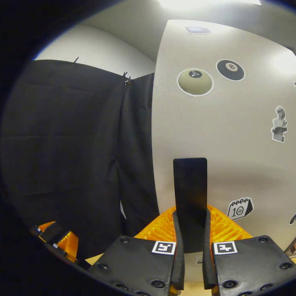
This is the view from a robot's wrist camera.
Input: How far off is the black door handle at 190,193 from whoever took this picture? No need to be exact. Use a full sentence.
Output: The distance between the lens and the black door handle at 190,193 is 5 in.
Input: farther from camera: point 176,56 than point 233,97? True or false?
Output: true
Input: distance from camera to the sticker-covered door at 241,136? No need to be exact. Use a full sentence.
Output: Seen from the camera, the sticker-covered door at 241,136 lies at a depth of 5 in.
